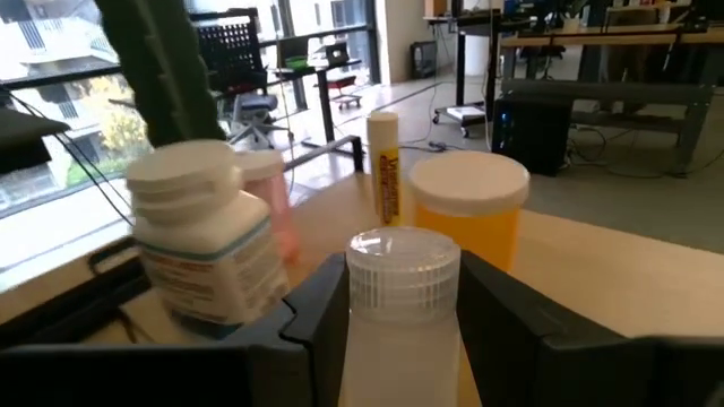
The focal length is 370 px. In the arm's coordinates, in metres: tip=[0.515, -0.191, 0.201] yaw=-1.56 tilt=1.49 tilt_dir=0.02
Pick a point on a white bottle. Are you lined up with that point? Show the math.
White bottle: at (206, 242)
Spot straight below the gripper: (403, 266)
Error right in the picture: about -0.066 m
Error up in the picture: about 0.017 m
Picture right, in the arm's axes = (cos(yaw), sin(yaw)) = (cos(-1.56), sin(-1.56)) = (0.011, -1.000)
Picture up, in the arm's axes = (-sin(yaw), cos(yaw)) = (1.000, 0.011)
Move = error right * picture right + error up * picture up = -0.066 * (0.011, -1.000) + 0.017 * (1.000, 0.011) = (0.016, 0.066) m
Target = tip + move = (0.515, -0.191) + (0.016, 0.066) = (0.531, -0.125) m
Length of the move = sqrt(0.016^2 + 0.066^2) = 0.068 m
Lined up (within 0.02 m)? 0.068 >= 0.02, so no
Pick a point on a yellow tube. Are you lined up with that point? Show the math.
Yellow tube: at (385, 170)
Spot straight below the gripper: (403, 266)
Error right in the picture: about -0.001 m
Error up in the picture: about 0.103 m
Picture right, in the arm's axes = (cos(yaw), sin(yaw)) = (cos(-1.56), sin(-1.56)) = (0.011, -1.000)
Picture up, in the arm's axes = (-sin(yaw), cos(yaw)) = (1.000, 0.011)
Move = error right * picture right + error up * picture up = -0.001 * (0.011, -1.000) + 0.103 * (1.000, 0.011) = (0.103, 0.002) m
Target = tip + move = (0.515, -0.191) + (0.103, 0.002) = (0.618, -0.189) m
Length of the move = sqrt(0.103^2 + 0.002^2) = 0.103 m
Lined up (within 0.02 m)? 0.103 >= 0.02, so no
